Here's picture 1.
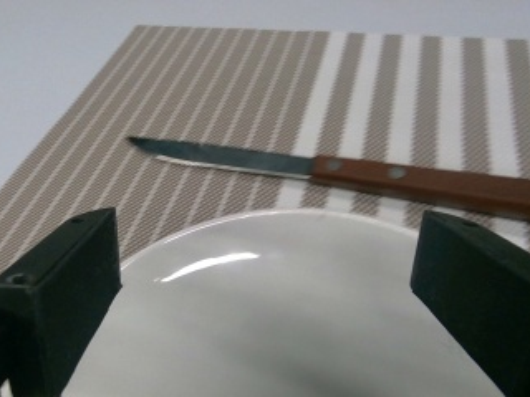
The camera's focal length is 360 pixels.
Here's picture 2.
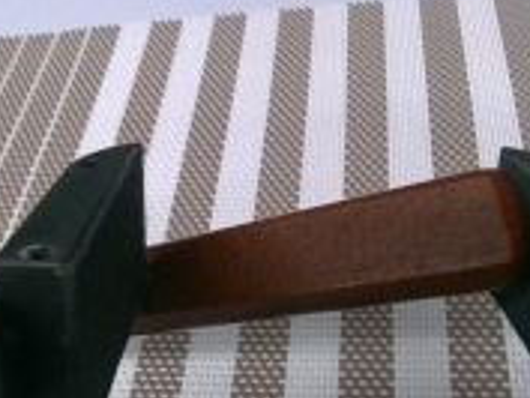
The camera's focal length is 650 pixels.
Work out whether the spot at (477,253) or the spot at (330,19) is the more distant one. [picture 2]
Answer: spot at (330,19)
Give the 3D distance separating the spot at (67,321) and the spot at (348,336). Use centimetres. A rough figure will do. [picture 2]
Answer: 9
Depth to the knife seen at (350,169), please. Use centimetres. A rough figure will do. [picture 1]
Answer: 17
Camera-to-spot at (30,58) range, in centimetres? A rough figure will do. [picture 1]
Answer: 26
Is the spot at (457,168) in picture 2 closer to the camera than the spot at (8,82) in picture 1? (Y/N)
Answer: Y
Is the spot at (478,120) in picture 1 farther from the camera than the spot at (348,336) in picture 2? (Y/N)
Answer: Y
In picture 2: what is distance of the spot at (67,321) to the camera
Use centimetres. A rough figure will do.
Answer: 7
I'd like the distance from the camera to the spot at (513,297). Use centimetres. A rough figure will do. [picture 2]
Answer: 9
